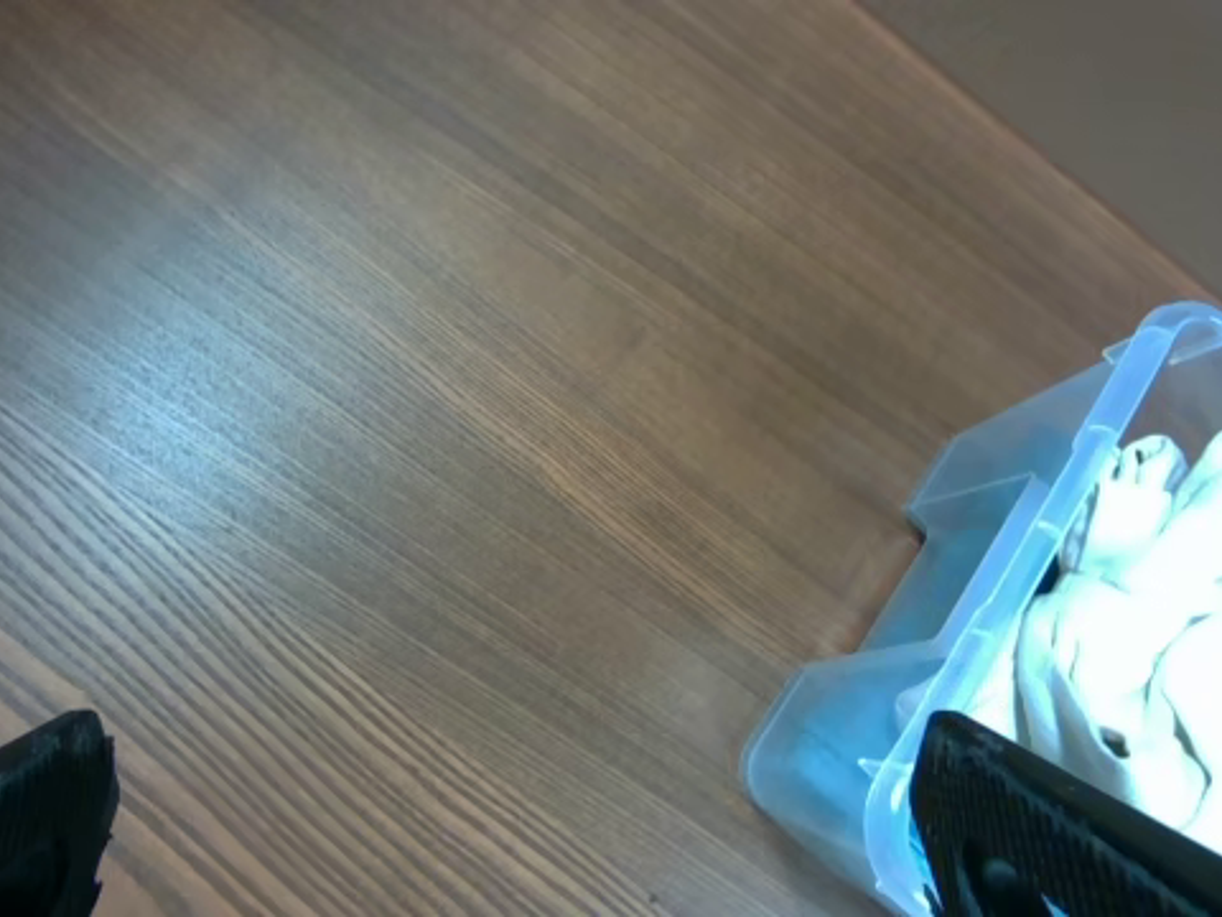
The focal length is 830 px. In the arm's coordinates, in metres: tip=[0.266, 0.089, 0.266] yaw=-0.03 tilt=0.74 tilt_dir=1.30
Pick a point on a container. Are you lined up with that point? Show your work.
Container: pixel (1190, 380)
Where the gripper would land if it went straight down: (381, 694)
Error right in the picture ≈ 0.329 m
Error up in the picture ≈ 0.132 m
Picture right, in the arm's axes = (cos(yaw), sin(yaw)) = (cos(-0.03), sin(-0.03)) = (1.000, -0.030)
Picture up, in the arm's axes = (-sin(yaw), cos(yaw)) = (0.030, 1.000)
Move = error right × picture right + error up × picture up = 0.329 × (1.000, -0.030) + 0.132 × (0.030, 1.000) = (0.333, 0.122) m
New position = tip + move = (0.266, 0.089) + (0.333, 0.122) = (0.599, 0.211) m
Length of the move = √(0.333² + 0.122²) = 0.355 m
Lined up (within 0.02 m)? 0.355 ≥ 0.02, so no
